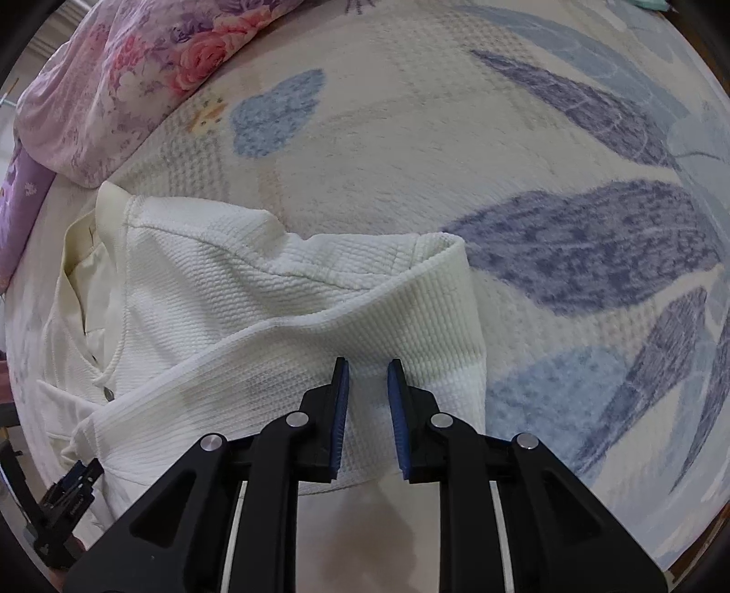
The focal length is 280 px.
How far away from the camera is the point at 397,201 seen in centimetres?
13.0

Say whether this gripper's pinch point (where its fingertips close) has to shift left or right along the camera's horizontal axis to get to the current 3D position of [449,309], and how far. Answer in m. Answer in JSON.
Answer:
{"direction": "right", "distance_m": 0.034}

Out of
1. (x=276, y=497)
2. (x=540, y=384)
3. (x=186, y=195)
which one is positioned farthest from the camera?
(x=186, y=195)

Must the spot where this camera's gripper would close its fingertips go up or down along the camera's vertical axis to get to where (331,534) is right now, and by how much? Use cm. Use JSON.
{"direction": "down", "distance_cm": 9.9}

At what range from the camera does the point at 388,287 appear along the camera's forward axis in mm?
112

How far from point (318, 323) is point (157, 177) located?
0.173 m

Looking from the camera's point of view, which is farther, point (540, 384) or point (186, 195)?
point (186, 195)

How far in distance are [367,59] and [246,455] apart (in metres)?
0.221

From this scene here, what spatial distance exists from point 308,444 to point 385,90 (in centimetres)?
18.1

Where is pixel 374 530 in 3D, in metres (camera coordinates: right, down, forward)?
(0.006, 0.127, 0.113)

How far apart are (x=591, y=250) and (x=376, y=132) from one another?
0.135m

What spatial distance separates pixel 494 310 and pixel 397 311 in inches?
1.88

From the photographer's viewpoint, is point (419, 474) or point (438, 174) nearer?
point (419, 474)

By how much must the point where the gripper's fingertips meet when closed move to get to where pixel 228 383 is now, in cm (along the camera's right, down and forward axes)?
(-7.4, 1.0, 0.4)

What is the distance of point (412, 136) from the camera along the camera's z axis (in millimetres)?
131

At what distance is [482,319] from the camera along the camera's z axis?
0.121 m

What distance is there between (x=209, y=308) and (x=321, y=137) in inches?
4.45

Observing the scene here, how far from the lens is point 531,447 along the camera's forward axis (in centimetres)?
6.1

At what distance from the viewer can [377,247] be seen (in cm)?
11.7

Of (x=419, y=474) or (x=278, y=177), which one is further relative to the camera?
(x=278, y=177)

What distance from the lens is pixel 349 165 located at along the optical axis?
0.135 metres

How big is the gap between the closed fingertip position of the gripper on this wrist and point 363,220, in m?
0.074

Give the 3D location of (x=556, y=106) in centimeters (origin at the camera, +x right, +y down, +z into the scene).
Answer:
(12.6, -12.6, 11.8)

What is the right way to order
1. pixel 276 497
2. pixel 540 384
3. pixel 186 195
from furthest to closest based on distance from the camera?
pixel 186 195
pixel 540 384
pixel 276 497

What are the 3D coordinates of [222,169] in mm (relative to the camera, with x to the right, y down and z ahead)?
(-89, -81, 147)

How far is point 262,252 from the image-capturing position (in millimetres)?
123

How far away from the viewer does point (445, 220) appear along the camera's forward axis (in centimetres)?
12.6
